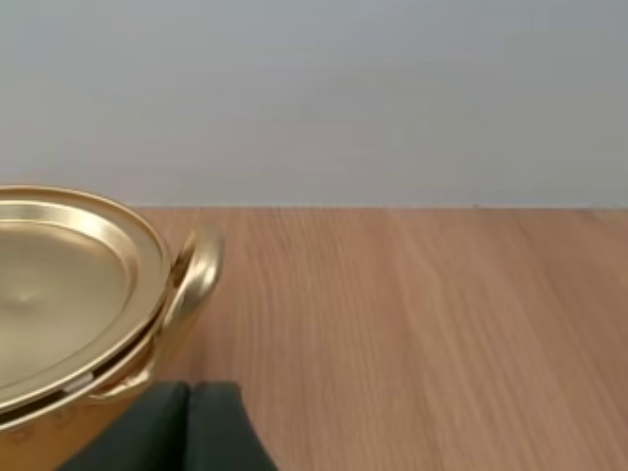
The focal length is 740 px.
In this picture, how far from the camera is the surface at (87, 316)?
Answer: About 26.1 centimetres from the camera.
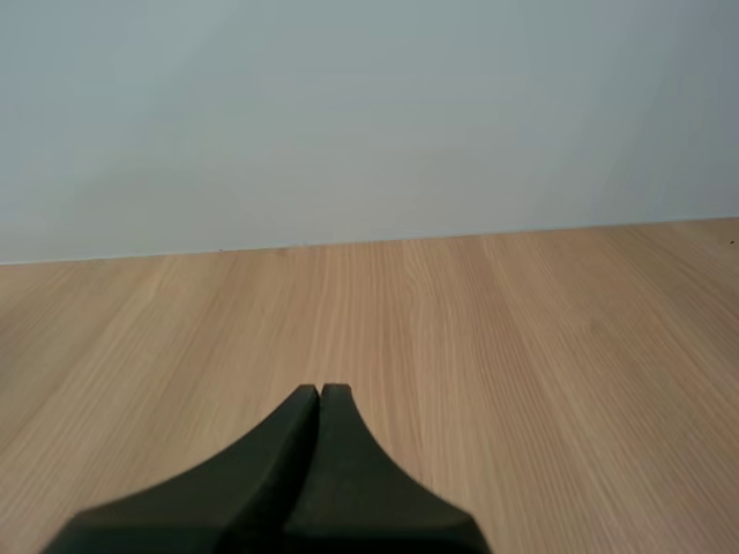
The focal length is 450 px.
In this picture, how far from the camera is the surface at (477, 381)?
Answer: About 30.6 centimetres from the camera.
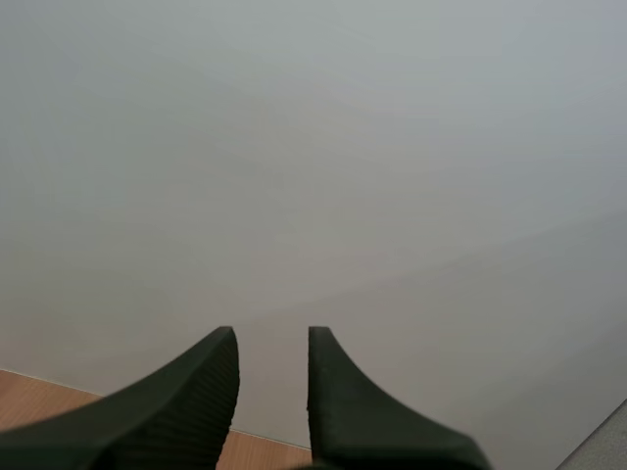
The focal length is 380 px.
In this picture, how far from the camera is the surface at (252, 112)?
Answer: About 35.4 centimetres from the camera.
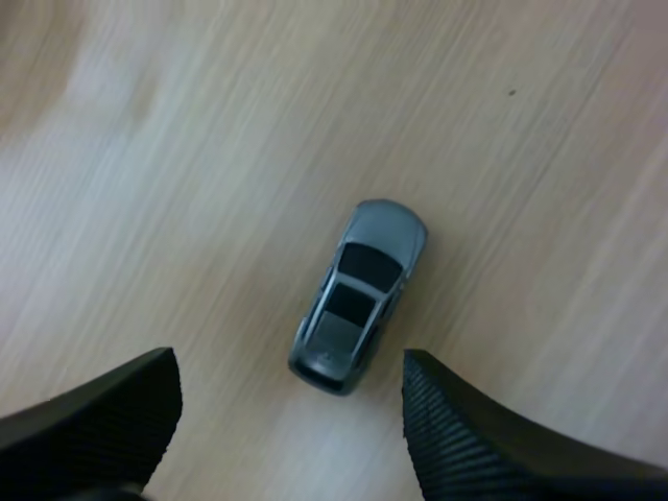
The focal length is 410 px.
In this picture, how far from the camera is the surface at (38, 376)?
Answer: About 17.1 centimetres from the camera.
